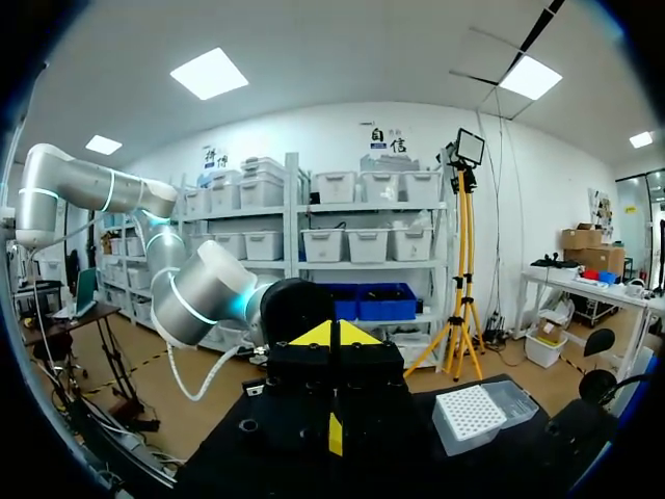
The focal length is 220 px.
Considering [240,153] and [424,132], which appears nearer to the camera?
[424,132]

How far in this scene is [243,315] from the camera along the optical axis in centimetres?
30.9

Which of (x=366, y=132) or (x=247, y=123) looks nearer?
(x=366, y=132)

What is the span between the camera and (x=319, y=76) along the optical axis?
1.627 metres

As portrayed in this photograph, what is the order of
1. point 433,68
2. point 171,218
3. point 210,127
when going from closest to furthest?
point 433,68
point 171,218
point 210,127

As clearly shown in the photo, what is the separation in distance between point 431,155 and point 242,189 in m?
1.836

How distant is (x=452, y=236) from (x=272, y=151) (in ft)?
6.398

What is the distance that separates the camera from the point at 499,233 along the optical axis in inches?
75.32

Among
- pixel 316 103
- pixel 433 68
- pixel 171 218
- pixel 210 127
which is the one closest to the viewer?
pixel 433 68

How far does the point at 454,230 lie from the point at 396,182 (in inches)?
21.65

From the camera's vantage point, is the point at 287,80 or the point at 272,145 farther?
the point at 272,145

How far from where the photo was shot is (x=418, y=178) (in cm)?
147.8

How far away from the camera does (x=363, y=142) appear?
6.748ft

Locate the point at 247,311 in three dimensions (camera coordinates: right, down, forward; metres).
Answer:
(-0.129, 0.099, 0.288)

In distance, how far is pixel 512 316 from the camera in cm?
188.8

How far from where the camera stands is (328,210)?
1.549 m

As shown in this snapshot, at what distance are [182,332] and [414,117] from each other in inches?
99.33

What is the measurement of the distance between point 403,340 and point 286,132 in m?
2.353

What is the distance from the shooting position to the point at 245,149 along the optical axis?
87.16 inches

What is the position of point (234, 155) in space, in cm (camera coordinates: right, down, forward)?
(-120.5, -102.7, 222.9)

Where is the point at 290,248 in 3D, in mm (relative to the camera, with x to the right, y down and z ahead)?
(-344, 43, 1596)

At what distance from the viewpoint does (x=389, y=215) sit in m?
1.882

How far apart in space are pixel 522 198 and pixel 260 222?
2.979 m
